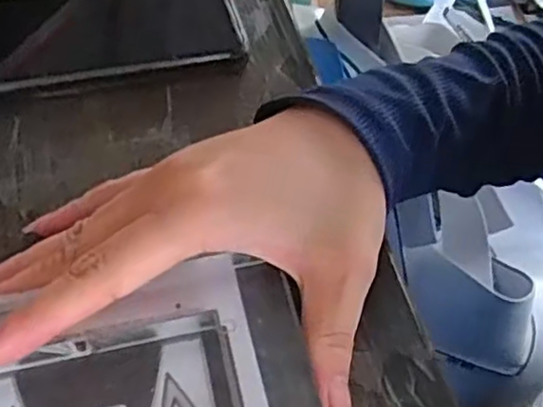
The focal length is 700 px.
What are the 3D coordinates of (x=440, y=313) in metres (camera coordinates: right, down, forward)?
(0.124, 0.081, 0.498)

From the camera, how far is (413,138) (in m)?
0.30

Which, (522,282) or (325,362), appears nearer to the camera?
(325,362)

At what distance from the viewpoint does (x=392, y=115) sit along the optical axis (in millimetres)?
286

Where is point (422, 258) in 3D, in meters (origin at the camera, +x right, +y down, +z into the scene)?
(0.108, 0.039, 0.489)

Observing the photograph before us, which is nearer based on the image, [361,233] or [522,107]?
[361,233]

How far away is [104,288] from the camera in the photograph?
243 millimetres

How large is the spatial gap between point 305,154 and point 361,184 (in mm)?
24

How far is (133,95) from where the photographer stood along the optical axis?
365mm

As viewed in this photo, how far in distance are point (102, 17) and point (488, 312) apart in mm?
322

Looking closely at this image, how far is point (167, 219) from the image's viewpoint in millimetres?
246

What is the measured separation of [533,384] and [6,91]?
17.95 inches

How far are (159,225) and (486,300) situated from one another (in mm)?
318

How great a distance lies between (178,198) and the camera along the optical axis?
24.8cm

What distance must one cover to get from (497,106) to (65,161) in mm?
203

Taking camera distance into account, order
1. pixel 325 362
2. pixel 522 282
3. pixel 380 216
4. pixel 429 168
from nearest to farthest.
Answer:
pixel 325 362 < pixel 380 216 < pixel 429 168 < pixel 522 282

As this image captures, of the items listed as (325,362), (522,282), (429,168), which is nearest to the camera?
(325,362)

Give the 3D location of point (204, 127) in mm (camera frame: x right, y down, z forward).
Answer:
(-32, -37, 358)

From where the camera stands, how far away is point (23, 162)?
33.8 centimetres

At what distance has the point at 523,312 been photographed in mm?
503

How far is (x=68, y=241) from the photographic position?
0.27 metres

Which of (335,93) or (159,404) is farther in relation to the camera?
(335,93)
